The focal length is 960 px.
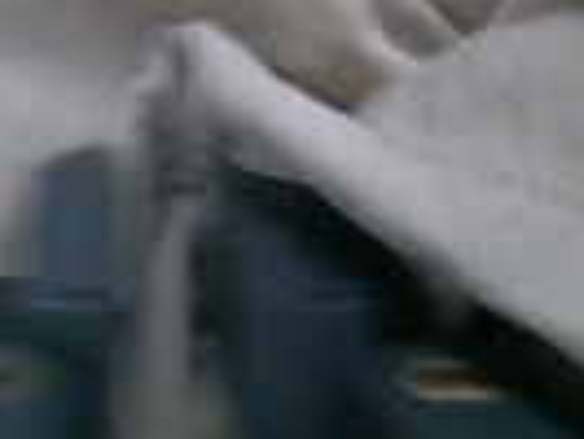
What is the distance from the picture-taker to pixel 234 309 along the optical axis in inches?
3.35

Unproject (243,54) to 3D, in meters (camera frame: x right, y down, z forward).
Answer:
(-0.006, -0.019, 0.109)

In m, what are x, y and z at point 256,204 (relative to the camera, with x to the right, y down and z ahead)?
(-0.004, -0.002, 0.095)

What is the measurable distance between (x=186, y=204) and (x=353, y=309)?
2.6 cm

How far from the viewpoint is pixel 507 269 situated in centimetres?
8.4

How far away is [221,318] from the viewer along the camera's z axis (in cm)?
8.8

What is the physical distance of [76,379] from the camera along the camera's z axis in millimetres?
74

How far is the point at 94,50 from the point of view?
0.367ft

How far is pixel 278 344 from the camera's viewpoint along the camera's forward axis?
81mm

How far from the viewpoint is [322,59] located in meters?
0.115

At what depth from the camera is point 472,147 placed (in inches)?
3.92

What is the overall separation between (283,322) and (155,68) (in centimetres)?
4.3

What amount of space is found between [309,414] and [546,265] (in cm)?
2.3

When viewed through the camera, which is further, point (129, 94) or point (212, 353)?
point (129, 94)

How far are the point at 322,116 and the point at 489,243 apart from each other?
0.87 inches

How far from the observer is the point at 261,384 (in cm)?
8.1

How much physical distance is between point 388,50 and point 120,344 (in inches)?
2.08

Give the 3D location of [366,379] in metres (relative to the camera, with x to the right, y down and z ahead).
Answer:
(0.005, 0.012, 0.077)
